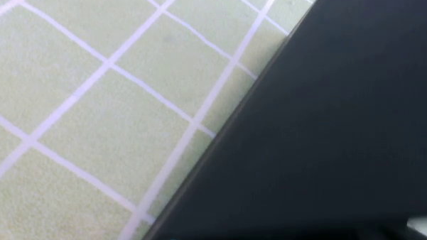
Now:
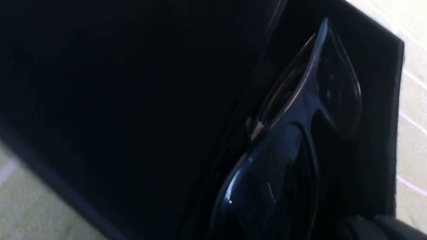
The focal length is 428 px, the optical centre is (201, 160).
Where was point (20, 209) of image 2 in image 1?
[13, 209]
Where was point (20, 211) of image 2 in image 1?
[12, 212]
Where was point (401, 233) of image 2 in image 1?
on the gripper
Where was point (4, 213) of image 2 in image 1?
out of view
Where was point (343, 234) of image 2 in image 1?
on the gripper
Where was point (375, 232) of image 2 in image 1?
on the gripper
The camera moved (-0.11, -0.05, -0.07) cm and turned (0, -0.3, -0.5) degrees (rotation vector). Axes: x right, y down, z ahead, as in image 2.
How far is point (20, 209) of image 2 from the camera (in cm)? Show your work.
In image 1: (13, 209)
Lens distortion: small
With the camera's turn undone = (13, 209) rotated by (0, 0.3, 0.5) degrees = (15, 207)
Shift in x = 15 − 20 = -5 px, too small to triangulate
Depth by eye ≈ 11.8 cm
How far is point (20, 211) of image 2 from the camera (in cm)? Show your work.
In image 1: (12, 212)
Lens distortion: small
With the camera's turn undone = (12, 212) rotated by (0, 0.3, 0.5) degrees = (14, 210)
Shift in x = 14 − 20 = -6 px, too small to triangulate
Depth by eye ≈ 11.7 cm
